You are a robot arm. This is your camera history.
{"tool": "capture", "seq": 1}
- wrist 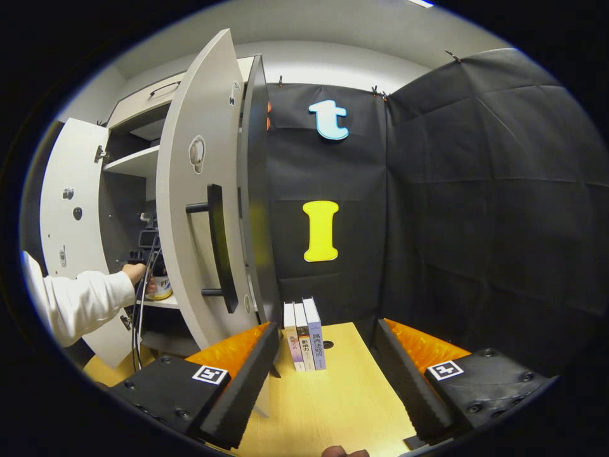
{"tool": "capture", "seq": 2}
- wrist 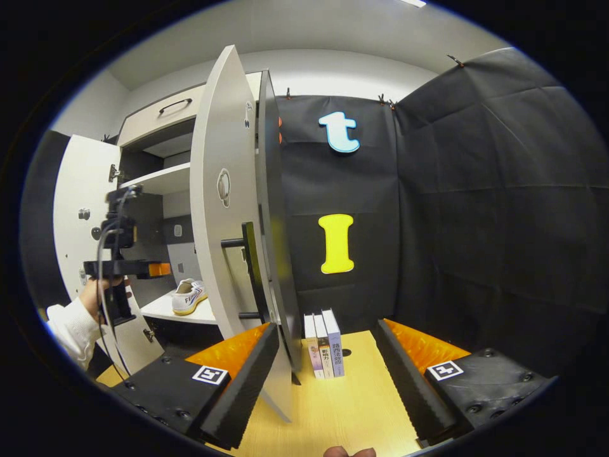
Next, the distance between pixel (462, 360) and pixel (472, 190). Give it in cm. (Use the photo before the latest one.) Roughly 70.6cm.
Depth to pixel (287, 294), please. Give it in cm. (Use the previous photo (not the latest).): Roughly 98.7cm.
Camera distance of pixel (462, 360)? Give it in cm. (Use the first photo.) Roughly 5.2cm.
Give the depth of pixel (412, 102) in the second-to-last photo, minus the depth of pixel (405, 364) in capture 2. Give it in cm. 65.2cm.
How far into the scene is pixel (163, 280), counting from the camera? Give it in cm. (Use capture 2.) Roughly 64.9cm.
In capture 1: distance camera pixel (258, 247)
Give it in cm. Roughly 48.0cm.
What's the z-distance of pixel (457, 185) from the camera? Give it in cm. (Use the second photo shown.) Roughly 61.3cm.
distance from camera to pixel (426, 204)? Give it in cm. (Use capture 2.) Roughly 80.8cm.
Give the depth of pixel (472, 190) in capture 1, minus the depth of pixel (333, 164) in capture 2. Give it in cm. -46.0cm.
